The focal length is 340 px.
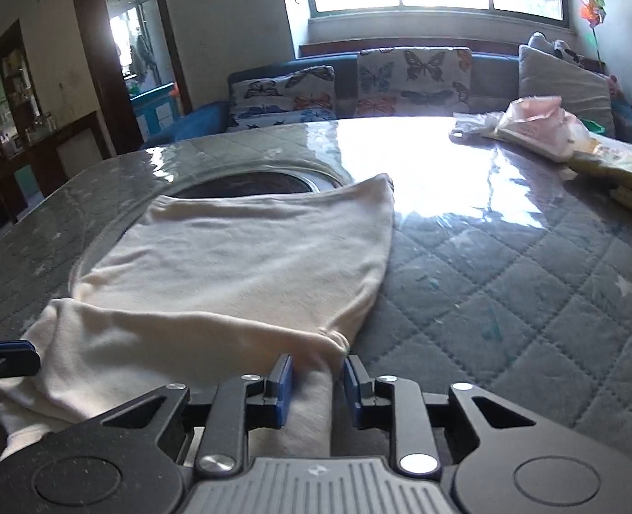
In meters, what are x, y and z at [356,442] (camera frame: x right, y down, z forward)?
(0.019, 0.084, 0.140)

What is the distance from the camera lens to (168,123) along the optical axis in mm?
3245

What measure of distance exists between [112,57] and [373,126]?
8.781ft

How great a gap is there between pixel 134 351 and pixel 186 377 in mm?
45

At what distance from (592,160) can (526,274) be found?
0.750 feet

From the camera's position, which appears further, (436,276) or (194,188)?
(194,188)

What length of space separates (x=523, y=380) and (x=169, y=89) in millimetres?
3963

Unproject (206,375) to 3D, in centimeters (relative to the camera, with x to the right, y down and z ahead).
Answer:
(-5.8, 6.3, 16.9)

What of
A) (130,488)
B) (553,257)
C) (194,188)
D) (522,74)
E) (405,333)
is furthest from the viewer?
(522,74)

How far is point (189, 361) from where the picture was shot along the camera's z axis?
17.5 centimetres

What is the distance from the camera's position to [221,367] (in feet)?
0.56

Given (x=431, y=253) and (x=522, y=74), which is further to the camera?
(x=522, y=74)

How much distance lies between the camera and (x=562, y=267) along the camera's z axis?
0.21 meters

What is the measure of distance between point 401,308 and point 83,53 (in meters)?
2.98

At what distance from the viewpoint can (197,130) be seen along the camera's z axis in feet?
5.16

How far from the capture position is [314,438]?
0.13 m

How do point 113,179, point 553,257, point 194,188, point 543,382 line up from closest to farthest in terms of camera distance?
point 543,382, point 553,257, point 194,188, point 113,179

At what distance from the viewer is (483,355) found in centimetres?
16.6

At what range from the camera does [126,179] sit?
548mm

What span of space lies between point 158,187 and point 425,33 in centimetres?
236.0

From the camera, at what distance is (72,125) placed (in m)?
2.10

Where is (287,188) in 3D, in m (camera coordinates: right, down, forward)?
(-0.032, -0.077, 0.382)

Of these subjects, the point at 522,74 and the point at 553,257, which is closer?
the point at 553,257
